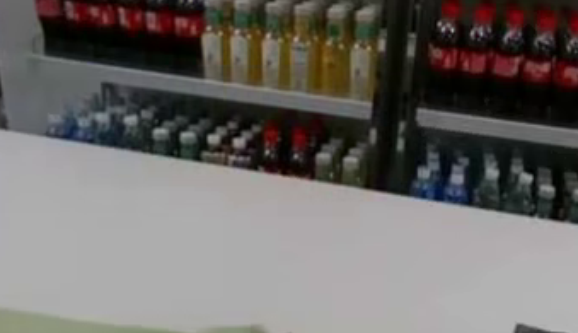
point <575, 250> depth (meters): 0.53
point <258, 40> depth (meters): 1.42
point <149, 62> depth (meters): 1.51
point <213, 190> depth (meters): 0.63
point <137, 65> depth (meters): 1.51
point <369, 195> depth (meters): 0.63
